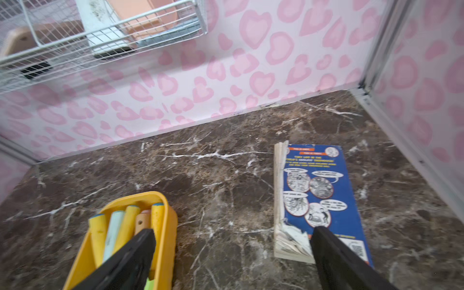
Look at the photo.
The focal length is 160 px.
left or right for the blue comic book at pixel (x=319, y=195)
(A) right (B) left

A

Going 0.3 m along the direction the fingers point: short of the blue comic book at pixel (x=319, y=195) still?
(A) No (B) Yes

A

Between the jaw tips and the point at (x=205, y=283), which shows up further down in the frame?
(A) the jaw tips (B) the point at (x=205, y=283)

B

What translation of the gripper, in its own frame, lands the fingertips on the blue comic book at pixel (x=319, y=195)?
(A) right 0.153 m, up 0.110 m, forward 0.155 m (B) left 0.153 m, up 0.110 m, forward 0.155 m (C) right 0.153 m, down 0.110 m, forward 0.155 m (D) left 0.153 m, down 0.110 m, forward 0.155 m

C

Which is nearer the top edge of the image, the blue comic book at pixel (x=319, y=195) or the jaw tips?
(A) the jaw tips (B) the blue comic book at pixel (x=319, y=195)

B

